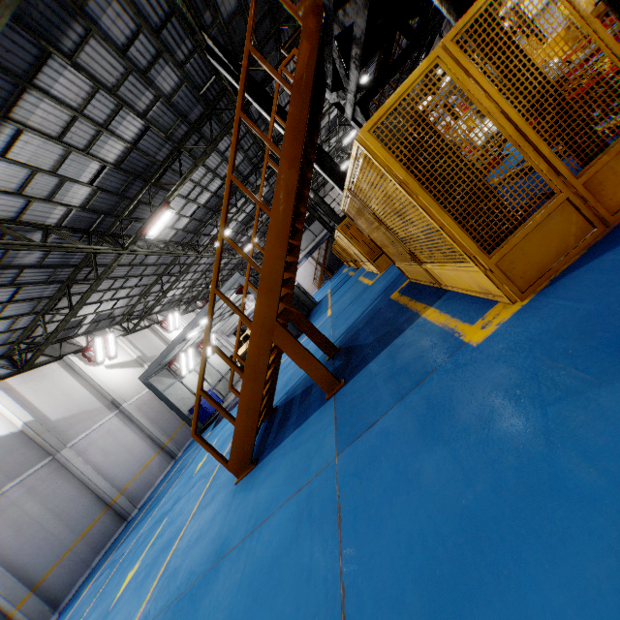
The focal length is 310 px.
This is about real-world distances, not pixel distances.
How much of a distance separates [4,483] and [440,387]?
15.2m

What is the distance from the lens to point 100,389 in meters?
16.4

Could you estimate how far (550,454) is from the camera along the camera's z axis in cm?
170

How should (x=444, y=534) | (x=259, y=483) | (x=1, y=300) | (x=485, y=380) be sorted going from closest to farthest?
1. (x=444, y=534)
2. (x=485, y=380)
3. (x=259, y=483)
4. (x=1, y=300)

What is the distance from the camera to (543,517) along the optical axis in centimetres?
150

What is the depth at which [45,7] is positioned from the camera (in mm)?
6180

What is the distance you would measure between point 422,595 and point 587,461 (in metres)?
1.10

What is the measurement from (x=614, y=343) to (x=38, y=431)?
686 inches

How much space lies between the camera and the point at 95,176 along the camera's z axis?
10.4 meters

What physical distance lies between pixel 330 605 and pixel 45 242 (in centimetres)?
1178

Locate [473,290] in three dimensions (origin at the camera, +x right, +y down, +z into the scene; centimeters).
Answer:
(203, -25, 386)

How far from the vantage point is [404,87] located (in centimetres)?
278

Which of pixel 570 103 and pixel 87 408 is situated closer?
pixel 570 103

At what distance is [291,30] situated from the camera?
490 inches

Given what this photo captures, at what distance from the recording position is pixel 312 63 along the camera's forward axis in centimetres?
451

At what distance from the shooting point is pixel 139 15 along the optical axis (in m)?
7.57

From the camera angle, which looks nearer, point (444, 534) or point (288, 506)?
point (444, 534)

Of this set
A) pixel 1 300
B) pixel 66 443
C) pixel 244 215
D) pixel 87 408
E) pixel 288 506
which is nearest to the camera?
pixel 288 506

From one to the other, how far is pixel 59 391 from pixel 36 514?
5657 mm

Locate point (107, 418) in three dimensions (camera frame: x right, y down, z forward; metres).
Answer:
(-10.22, 5.44, 15.62)

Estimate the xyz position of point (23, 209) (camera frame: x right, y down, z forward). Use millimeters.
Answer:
(-8513, -2982, 9219)

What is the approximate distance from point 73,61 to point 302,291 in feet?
56.1

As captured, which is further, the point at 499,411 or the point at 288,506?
the point at 288,506
